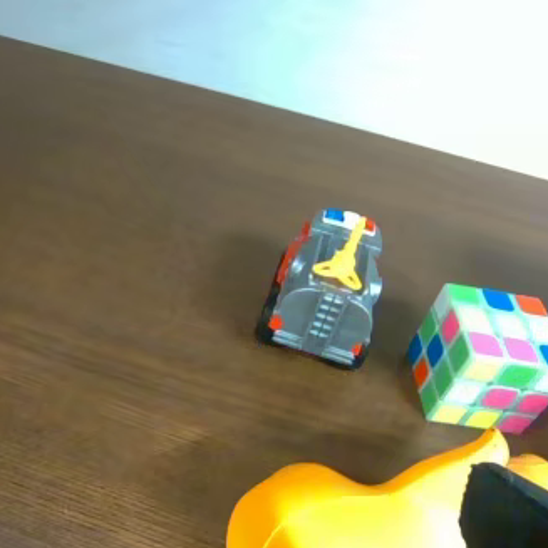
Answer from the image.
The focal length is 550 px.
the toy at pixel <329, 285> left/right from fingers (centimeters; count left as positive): -6.0
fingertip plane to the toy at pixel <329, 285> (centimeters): 18.1
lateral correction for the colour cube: right
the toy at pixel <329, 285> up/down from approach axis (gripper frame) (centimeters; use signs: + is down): 4.1
